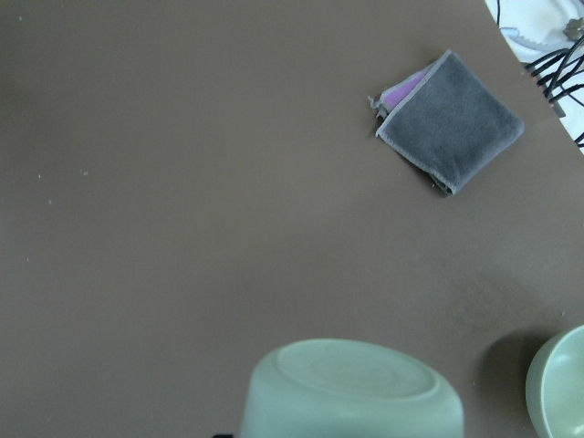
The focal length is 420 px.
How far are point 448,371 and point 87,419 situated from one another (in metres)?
0.323

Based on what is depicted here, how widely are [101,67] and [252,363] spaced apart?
339 millimetres

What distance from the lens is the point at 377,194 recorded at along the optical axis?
436 millimetres

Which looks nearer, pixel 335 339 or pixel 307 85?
pixel 335 339

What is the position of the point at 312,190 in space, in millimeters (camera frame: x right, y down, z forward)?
(20, -28, 430)

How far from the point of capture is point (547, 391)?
0.394m

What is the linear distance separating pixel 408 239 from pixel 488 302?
99 millimetres

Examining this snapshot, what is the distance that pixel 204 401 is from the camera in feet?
1.212

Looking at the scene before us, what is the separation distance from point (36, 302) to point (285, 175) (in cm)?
25.6

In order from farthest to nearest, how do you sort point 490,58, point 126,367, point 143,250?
point 490,58
point 143,250
point 126,367

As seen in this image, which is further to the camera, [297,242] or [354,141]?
[354,141]

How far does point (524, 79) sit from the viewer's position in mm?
489

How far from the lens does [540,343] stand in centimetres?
41.2

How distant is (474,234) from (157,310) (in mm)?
321

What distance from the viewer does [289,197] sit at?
1.397ft

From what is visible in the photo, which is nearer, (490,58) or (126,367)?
(126,367)

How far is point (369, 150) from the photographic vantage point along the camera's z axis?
44.8cm

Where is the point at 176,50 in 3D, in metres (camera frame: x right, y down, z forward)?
(-0.126, -0.181, 0.457)

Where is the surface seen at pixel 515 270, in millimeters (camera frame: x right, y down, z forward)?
(226, 54, 429)

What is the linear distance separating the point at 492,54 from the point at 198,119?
1.144 feet

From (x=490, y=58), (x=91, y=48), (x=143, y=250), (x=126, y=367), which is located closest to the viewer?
(x=126, y=367)

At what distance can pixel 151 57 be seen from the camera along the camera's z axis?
0.452 m

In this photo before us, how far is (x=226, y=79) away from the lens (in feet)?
1.490
